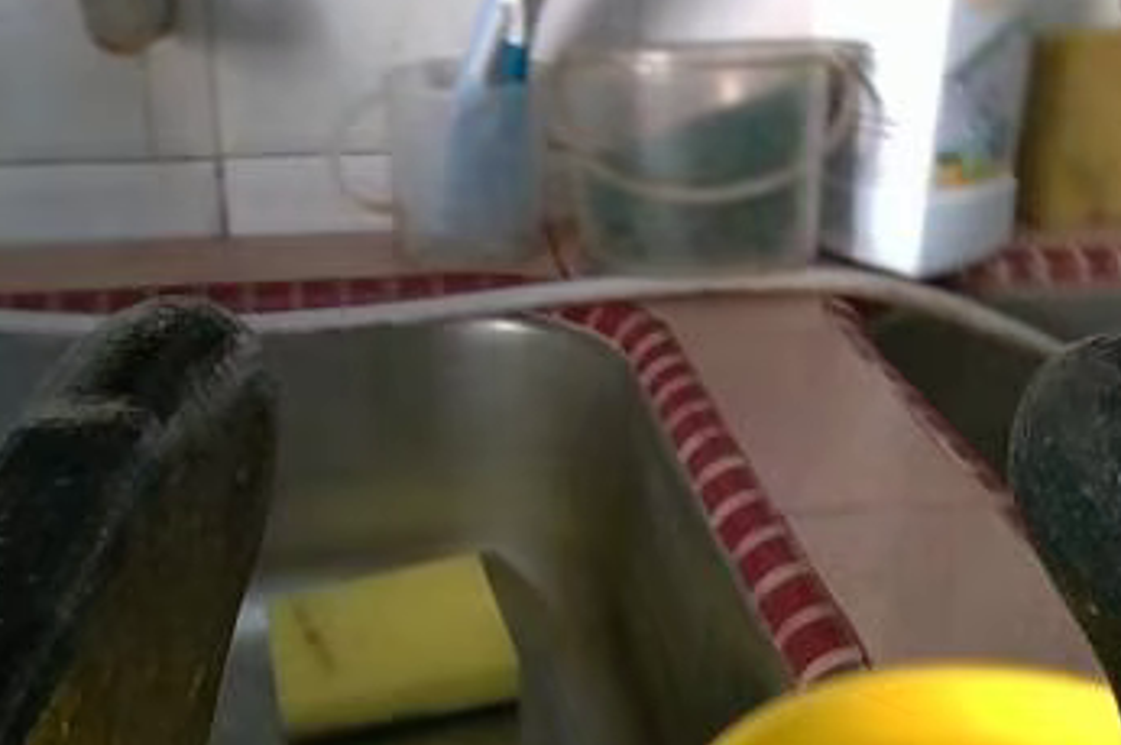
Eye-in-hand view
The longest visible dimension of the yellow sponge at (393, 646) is 9.3 cm.
